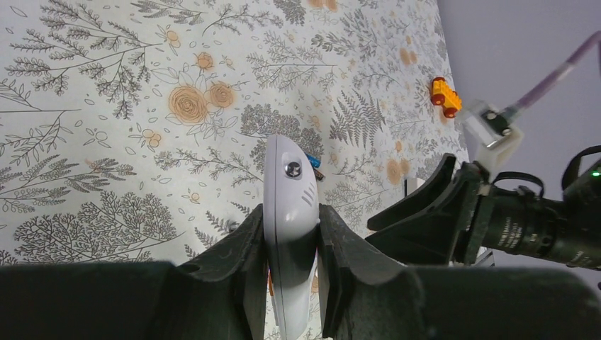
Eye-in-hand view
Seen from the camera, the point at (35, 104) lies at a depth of 23 cm.
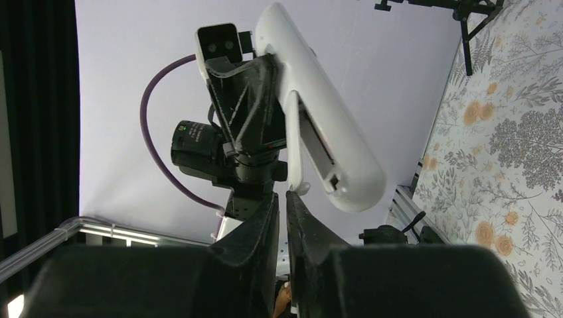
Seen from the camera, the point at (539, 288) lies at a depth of 33 cm.
